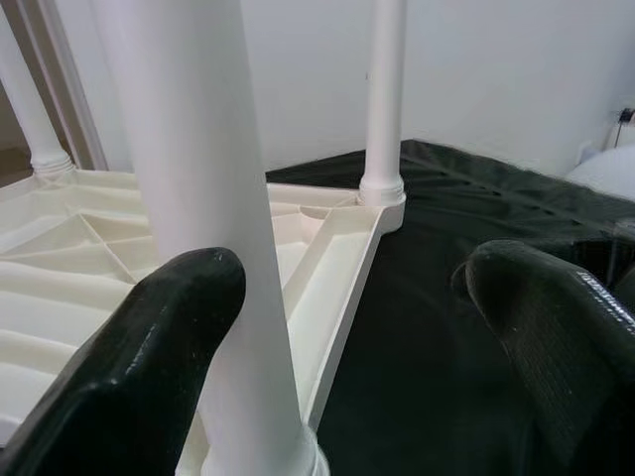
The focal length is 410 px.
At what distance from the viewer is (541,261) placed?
0.08 meters

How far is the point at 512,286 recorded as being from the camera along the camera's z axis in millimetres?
83

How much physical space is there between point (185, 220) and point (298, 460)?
9.6 cm

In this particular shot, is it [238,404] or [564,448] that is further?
[238,404]

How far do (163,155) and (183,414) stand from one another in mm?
60

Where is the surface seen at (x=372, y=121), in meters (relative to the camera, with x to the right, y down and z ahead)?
(0.049, -0.111, 0.381)

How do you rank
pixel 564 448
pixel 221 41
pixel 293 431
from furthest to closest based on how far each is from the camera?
pixel 293 431 → pixel 221 41 → pixel 564 448

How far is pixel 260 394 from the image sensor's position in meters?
0.12

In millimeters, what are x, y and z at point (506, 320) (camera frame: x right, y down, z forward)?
(40, 18, 87)

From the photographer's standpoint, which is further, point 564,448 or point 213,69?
point 213,69

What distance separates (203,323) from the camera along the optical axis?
3.04 inches

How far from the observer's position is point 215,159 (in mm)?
99

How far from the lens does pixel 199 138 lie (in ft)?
0.32

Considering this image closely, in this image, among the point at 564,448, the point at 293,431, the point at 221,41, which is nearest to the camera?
the point at 564,448

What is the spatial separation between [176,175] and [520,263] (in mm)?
81

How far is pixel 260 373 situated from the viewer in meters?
0.12

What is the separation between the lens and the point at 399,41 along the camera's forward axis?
0.36 metres

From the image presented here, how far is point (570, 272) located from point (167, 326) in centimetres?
7.2

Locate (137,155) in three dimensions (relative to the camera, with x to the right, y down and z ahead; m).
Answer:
(-0.046, -0.021, 0.102)

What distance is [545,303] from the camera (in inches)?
2.86

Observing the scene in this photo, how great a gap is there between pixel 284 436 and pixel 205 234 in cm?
7.5
